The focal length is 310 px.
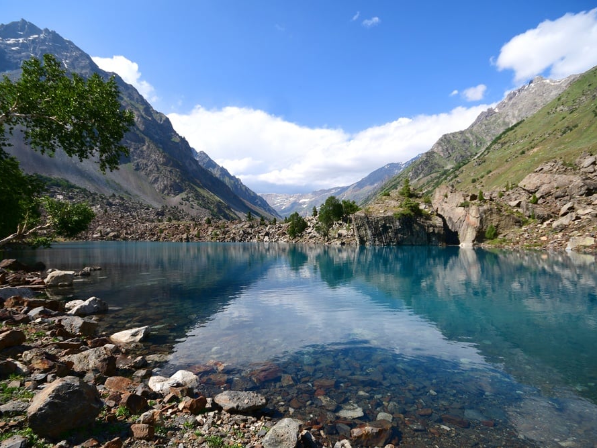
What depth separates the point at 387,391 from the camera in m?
14.1

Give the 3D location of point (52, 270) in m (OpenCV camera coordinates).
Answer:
(-36.55, 6.95, 44.18)

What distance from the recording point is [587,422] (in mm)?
11617

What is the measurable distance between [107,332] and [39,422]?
15497mm

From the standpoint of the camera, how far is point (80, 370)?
42.6ft

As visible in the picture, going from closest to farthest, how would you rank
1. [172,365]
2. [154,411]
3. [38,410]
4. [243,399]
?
[38,410] < [154,411] < [243,399] < [172,365]

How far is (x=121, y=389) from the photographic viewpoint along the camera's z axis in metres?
11.7

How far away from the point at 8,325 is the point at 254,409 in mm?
15869

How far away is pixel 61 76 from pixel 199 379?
978 inches

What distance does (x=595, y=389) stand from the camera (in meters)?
14.3

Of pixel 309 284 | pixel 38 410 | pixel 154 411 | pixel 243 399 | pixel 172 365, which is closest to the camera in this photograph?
pixel 38 410

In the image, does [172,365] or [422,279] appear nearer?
[172,365]

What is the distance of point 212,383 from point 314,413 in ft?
16.7

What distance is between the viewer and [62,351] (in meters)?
14.6

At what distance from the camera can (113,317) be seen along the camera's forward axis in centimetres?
2456

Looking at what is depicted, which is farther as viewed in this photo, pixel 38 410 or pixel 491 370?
pixel 491 370

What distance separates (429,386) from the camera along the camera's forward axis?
47.9 feet

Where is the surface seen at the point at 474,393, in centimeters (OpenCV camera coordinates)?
(788, 766, 1395)

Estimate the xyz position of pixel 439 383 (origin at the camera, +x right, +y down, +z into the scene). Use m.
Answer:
(6.77, 7.73, 14.92)

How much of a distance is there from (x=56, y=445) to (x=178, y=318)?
19.2m

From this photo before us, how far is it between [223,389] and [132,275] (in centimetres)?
4396

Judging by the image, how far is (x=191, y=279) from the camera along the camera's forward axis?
47.4 m

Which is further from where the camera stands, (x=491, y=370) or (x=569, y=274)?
(x=569, y=274)
